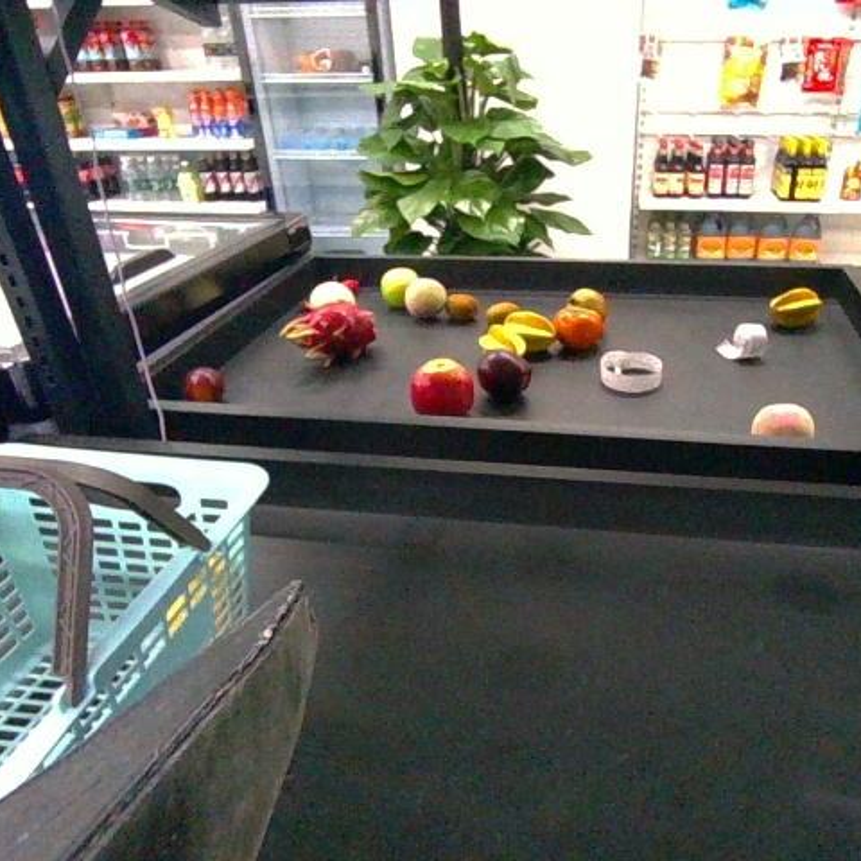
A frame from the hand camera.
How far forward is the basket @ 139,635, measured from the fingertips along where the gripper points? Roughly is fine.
23 centimetres
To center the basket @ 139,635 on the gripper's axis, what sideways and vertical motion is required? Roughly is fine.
left 25 centimetres, down 25 centimetres
